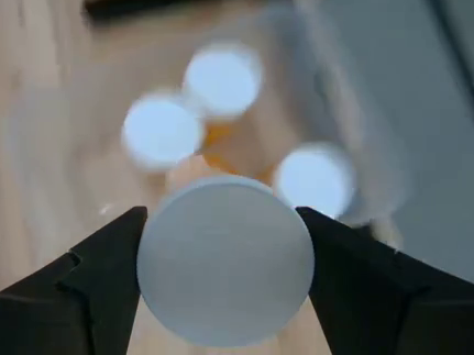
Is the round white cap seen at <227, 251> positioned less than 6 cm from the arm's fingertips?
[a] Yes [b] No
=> [a] Yes
